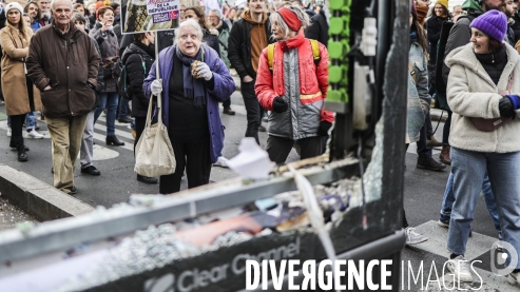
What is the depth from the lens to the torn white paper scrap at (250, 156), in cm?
175.4
